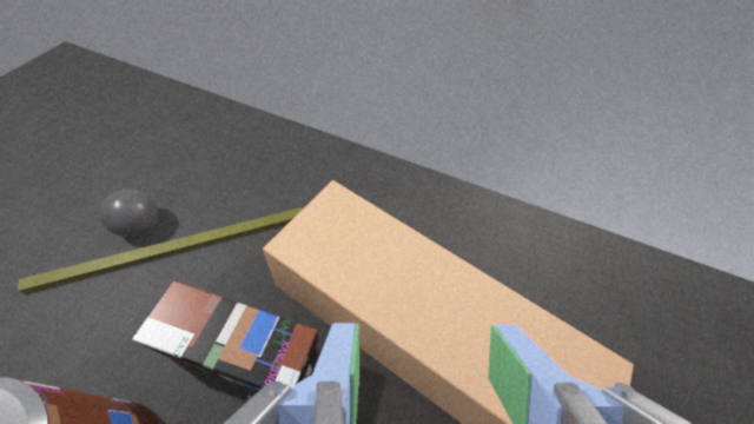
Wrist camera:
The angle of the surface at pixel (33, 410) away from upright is 45°.
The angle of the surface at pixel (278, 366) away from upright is 90°.
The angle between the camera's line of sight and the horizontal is 55°.
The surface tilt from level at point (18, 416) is 0°.
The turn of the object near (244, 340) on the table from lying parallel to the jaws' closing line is 17°.
